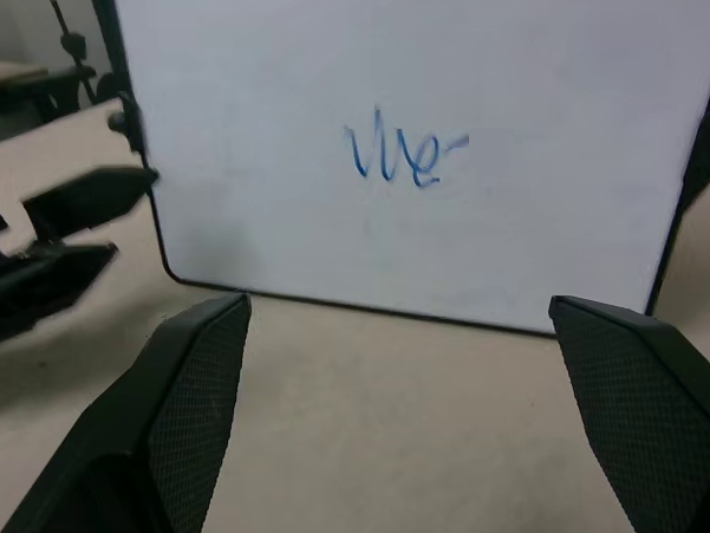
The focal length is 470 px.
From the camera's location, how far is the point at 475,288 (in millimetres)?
264

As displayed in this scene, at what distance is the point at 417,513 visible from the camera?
19.2 centimetres

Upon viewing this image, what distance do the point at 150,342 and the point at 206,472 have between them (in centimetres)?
2.3

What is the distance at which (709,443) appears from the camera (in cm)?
6.0

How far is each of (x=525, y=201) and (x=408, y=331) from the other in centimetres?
9.9

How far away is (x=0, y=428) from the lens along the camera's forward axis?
22.7 cm

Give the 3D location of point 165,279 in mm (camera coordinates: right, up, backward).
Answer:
(-132, -9, -324)

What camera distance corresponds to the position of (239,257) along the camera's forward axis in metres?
0.300

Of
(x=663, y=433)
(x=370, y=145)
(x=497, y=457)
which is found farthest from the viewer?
(x=370, y=145)

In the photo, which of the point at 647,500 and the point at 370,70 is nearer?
the point at 647,500

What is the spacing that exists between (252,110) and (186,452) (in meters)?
0.224

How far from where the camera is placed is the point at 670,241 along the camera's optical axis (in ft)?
0.740

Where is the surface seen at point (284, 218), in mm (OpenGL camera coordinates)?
(-43, 29, -280)

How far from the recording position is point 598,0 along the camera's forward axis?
0.192 meters

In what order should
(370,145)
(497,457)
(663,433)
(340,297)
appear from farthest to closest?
(340,297), (370,145), (497,457), (663,433)

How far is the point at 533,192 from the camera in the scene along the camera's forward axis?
0.233 metres

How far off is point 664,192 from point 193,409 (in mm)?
230

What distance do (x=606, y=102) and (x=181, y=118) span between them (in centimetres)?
22.5

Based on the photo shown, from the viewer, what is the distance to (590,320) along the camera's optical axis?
88 millimetres

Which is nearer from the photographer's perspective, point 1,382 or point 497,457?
point 497,457

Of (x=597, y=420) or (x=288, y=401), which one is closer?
(x=597, y=420)

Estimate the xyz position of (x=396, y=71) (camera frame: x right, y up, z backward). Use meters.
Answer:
(0.020, 0.096, -0.227)

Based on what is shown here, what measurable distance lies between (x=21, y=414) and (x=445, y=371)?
0.721 ft
